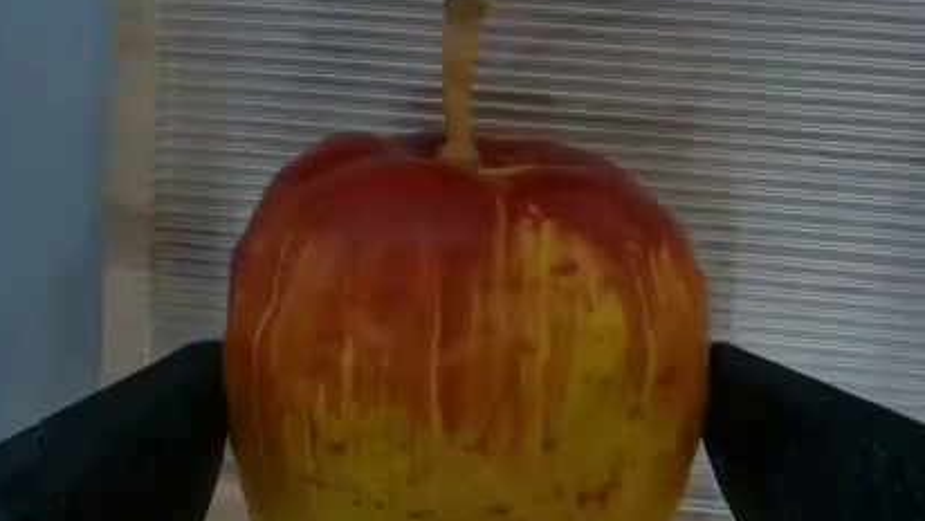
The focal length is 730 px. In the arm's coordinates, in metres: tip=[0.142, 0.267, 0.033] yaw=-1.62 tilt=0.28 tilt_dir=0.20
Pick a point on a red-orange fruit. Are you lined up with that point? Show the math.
Red-orange fruit: at (463, 416)
Where the gripper would land: (478, 382)
Error right in the image: about -0.001 m
Error up in the image: about 0.004 m
Image right, in the arm's axes = (cos(yaw), sin(yaw)) = (cos(-1.62), sin(-1.62)) = (-0.049, -0.999)
Image up, in the arm's axes = (-sin(yaw), cos(yaw)) = (0.999, -0.049)
Move = error right * image right + error up * image up = -0.001 * (-0.049, -0.999) + 0.004 * (0.999, -0.049) = (0.004, 0.001) m
Target = tip + move = (0.142, 0.267) + (0.004, 0.001) = (0.146, 0.268) m
Distance to move = sqrt(0.004^2 + 0.001^2) = 0.004 m
Lined up (within 0.02 m)? 0.004 < 0.02, so yes
